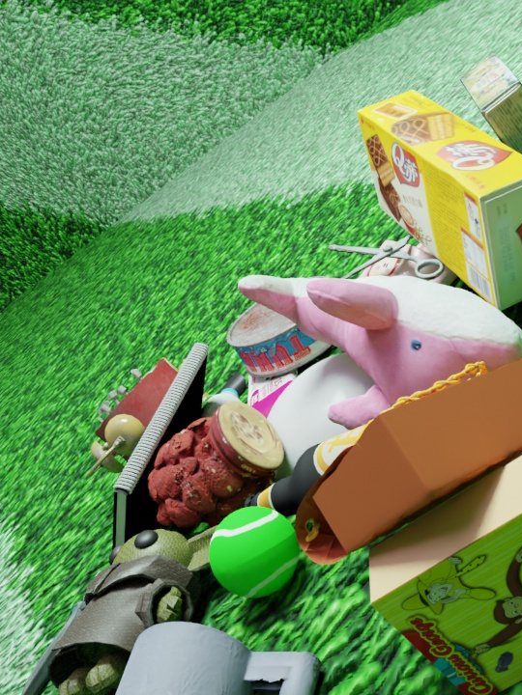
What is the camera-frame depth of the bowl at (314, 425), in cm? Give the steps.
Edge pixels: (346, 354), (278, 477)
True span across the view: about 12.7 cm
Span in pixels = sqrt((346 - 278)^2 + (477 - 354)^2) = 141 px
Focal length: about 890 px
Distance = focal length * true span / span in pixels = 890 * 12.7 / 141 = 80.2 cm
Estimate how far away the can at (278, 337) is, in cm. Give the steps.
Edge pixels: (235, 320), (306, 365)
True span across the view: about 9.1 cm
Span in pixels = sqrt((306 - 235)^2 + (365 - 320)^2) = 84 px
Distance = focal length * true span / span in pixels = 890 * 9.1 / 84 = 96.4 cm
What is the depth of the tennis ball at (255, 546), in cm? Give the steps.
Edge pixels: (208, 552), (302, 552)
True span across the view: about 6.8 cm
Span in pixels = 302 - 208 = 94 px
Distance = focal length * true span / span in pixels = 890 * 6.8 / 94 = 64.4 cm
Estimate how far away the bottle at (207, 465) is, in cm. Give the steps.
Edge pixels: (156, 518), (277, 434)
True span across the view: about 12.5 cm
Span in pixels = sqrt((277 - 156)^2 + (518 - 434)^2) = 147 px
Distance = focal length * true span / span in pixels = 890 * 12.5 / 147 = 75.7 cm
